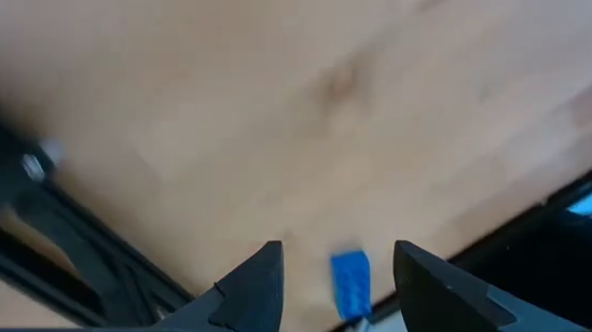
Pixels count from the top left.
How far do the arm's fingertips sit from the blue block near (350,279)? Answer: 225 mm
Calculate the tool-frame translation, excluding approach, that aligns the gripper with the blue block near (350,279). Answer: 34 mm right, 127 mm down
